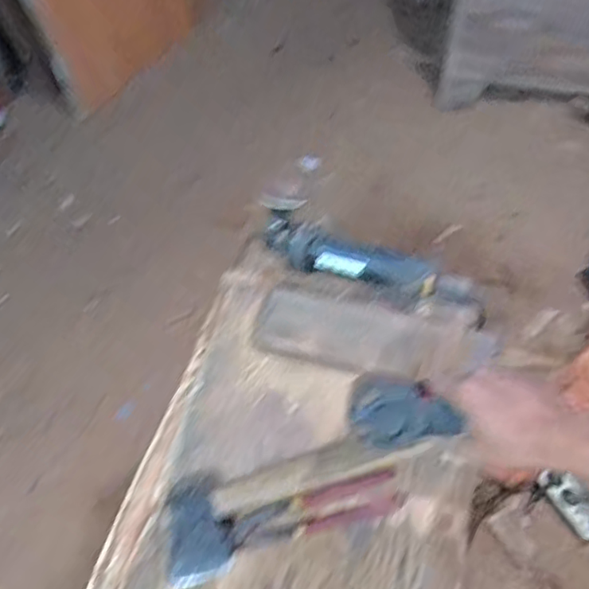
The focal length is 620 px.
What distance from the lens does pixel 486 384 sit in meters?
0.553

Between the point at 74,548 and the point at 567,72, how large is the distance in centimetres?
205.8

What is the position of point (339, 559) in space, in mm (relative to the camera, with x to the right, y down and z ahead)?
(52, 304, 717)

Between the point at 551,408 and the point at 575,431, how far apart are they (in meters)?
0.037

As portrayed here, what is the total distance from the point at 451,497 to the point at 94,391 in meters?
1.235

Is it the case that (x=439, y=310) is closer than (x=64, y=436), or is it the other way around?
(x=439, y=310)

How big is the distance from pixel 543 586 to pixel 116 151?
1.749 metres

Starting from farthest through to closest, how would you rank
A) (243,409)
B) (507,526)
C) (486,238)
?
1. (486,238)
2. (507,526)
3. (243,409)

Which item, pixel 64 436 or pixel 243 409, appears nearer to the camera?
pixel 243 409

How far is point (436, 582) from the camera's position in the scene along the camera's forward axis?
0.707m

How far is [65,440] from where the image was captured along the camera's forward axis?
1.709 m

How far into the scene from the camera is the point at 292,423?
0.780 meters

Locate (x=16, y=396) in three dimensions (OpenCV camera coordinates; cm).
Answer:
(-76.3, 28.0, 171.2)

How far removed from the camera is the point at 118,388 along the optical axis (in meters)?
1.719

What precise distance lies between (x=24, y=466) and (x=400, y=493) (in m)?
1.295

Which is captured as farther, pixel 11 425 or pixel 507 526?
pixel 11 425

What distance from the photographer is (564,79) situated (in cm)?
207.1

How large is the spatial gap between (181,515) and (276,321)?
0.277 metres

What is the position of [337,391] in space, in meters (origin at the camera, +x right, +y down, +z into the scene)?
(0.055, 0.126, 0.810)

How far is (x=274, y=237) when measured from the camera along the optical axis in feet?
2.939

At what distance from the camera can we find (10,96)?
8.072 feet

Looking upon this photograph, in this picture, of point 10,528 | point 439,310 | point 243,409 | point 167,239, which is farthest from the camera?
point 167,239

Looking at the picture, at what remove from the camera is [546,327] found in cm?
169.0
